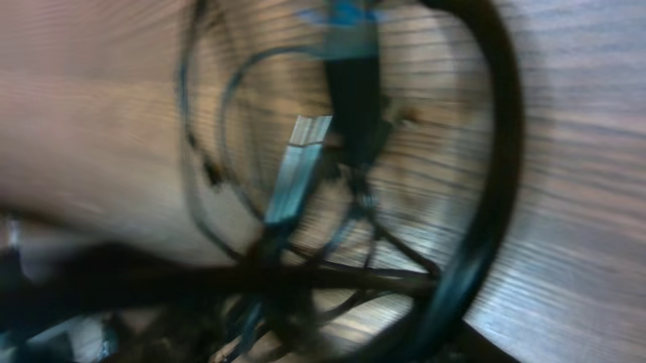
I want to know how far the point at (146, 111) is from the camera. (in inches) Roughly 13.5 inches from the viewpoint.
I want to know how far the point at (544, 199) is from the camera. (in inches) Roughly 6.7 inches from the viewpoint.
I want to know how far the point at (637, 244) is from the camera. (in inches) Roughly 6.0 inches from the viewpoint.
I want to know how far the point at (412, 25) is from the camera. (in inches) Roughly 7.2 inches from the viewpoint.
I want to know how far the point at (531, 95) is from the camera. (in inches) Roughly 6.4 inches from the viewpoint.
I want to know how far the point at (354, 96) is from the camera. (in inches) Roughly 8.2 inches from the viewpoint.
